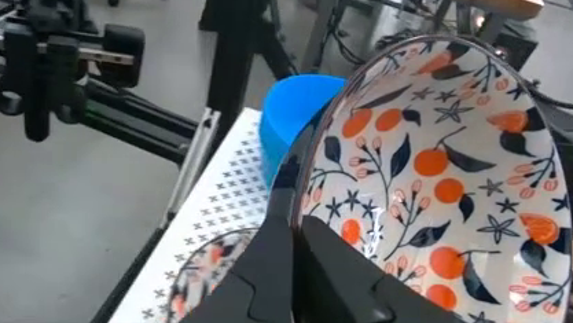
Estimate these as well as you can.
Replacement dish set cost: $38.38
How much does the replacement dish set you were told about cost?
$38.38
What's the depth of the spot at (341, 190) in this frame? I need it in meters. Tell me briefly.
It's about 0.163 m away.
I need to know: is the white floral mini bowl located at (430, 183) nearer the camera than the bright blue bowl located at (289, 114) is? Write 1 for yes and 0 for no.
1
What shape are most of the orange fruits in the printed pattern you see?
Round
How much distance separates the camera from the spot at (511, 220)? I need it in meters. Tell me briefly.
The spot at (511, 220) sits about 0.182 m away.
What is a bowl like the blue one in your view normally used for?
It is normally used for holding or serving food.
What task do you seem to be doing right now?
Picking up or moving a patterned bowl
